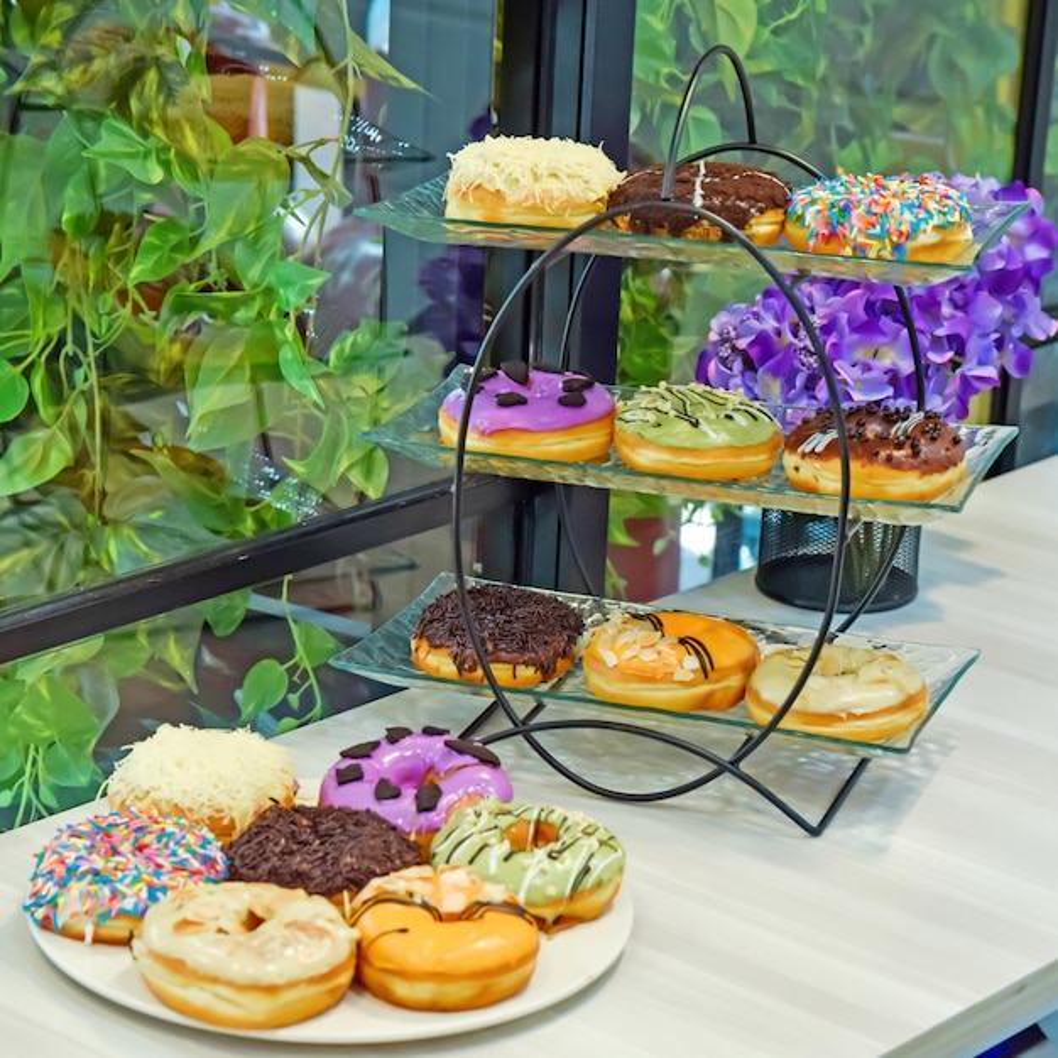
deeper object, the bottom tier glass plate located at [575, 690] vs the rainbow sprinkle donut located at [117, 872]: the bottom tier glass plate
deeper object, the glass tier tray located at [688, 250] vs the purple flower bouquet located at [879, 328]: the purple flower bouquet
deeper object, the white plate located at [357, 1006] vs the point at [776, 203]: the point at [776, 203]
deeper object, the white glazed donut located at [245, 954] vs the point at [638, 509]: the point at [638, 509]
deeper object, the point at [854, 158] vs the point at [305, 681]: the point at [854, 158]
